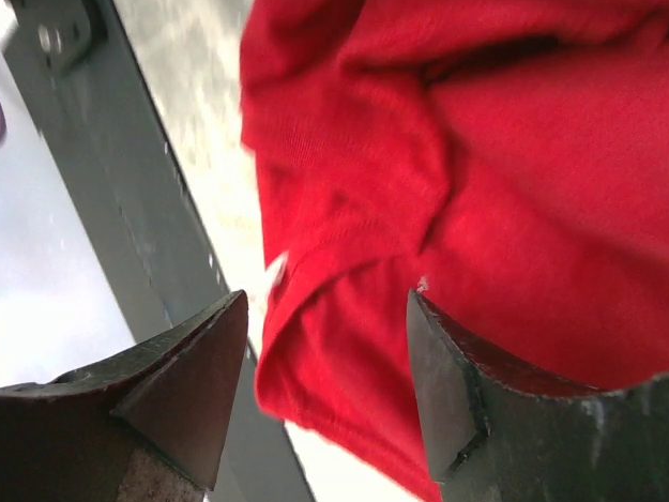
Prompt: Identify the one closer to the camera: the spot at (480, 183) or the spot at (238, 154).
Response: spot at (480, 183)

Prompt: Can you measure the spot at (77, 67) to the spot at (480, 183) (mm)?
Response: 271

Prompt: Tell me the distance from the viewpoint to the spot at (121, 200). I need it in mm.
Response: 289

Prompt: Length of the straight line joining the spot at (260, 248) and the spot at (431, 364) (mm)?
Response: 153

